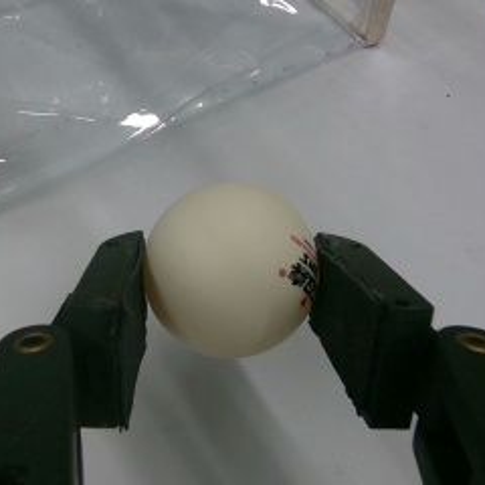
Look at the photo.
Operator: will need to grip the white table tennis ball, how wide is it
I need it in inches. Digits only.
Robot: 1.3
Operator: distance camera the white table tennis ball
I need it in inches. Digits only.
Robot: 3.0
